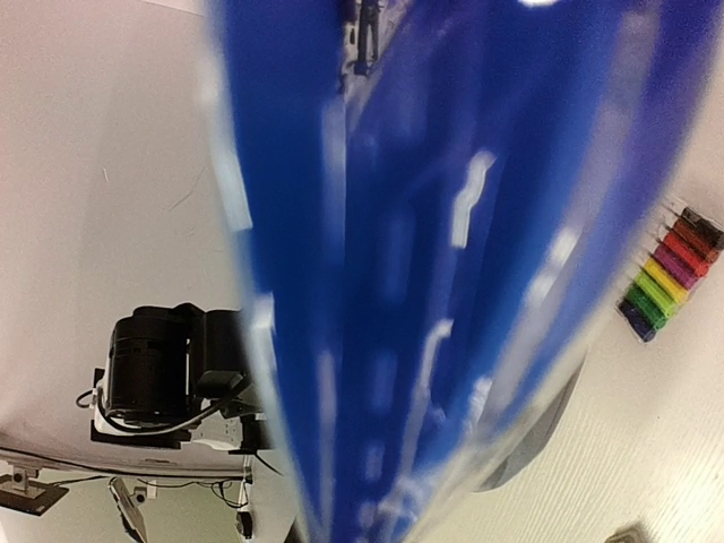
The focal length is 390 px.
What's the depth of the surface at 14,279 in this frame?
58.6cm or so.
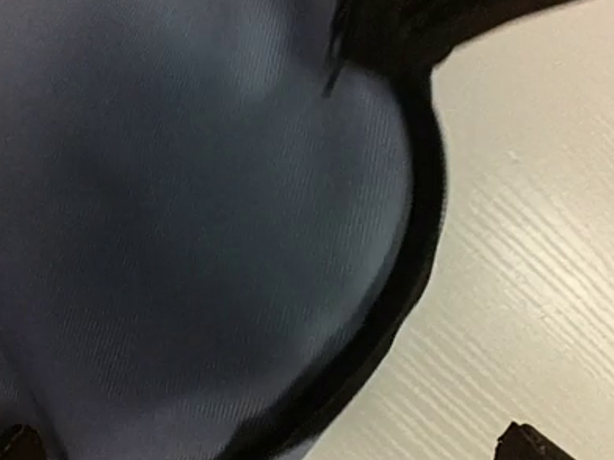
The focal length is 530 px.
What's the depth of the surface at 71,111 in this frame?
20.5cm or so.
